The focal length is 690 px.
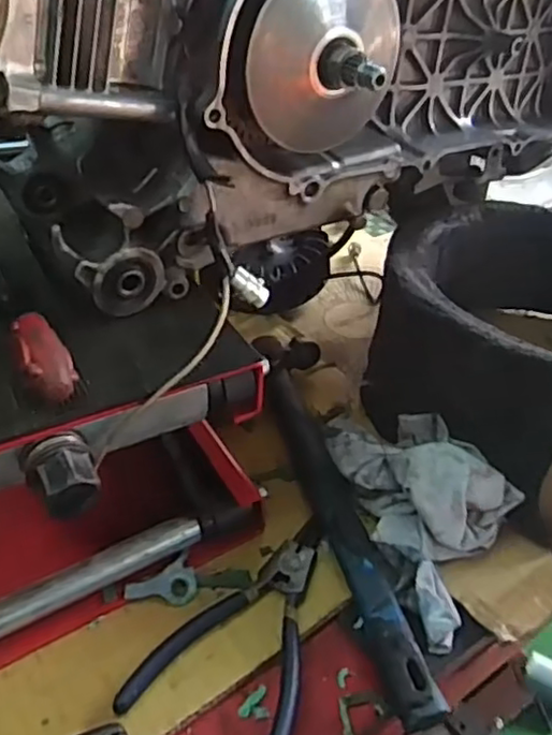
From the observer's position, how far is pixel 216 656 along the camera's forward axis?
15.95 inches

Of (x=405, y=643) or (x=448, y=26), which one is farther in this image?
(x=448, y=26)

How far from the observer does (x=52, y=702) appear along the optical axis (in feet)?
1.264

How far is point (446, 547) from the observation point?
0.439m

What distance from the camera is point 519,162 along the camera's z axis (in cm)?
79.5

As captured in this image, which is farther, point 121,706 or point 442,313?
point 442,313

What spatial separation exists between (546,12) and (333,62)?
26.7 centimetres

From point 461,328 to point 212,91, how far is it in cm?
20.3

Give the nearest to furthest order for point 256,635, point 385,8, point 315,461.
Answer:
1. point 385,8
2. point 256,635
3. point 315,461

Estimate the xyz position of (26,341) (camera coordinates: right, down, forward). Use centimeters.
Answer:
(-11.9, -1.3, 33.4)

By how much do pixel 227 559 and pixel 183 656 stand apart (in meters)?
0.067

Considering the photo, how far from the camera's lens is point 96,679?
396 mm

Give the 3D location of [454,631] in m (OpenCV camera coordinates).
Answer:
(0.104, 0.151, 0.414)

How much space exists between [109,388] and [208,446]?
13.6 cm

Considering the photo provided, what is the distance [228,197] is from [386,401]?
0.208 metres

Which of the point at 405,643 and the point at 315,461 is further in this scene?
the point at 315,461

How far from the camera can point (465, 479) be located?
428 mm

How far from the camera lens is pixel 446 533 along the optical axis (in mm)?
435

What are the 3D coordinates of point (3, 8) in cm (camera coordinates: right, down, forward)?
(-12.0, -15.9, 29.5)

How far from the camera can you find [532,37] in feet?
1.639

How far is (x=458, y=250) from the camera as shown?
0.685 m

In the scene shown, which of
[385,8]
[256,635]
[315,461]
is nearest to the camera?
[385,8]

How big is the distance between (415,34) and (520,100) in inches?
5.74
